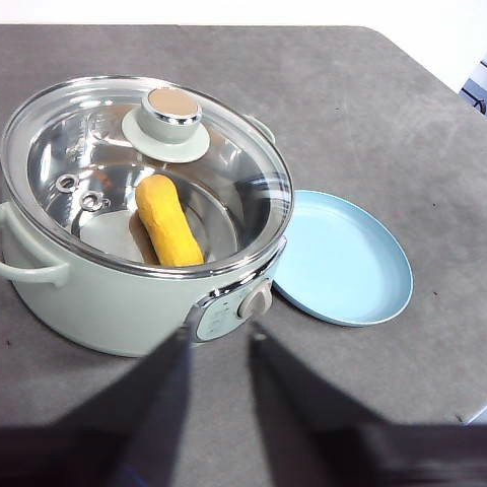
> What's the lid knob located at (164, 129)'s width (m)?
0.060 meters.
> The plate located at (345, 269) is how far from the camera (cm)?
55.1 centimeters.
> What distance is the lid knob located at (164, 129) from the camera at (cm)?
34.1 centimeters.
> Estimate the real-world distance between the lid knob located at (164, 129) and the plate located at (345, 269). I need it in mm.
306 millimeters.
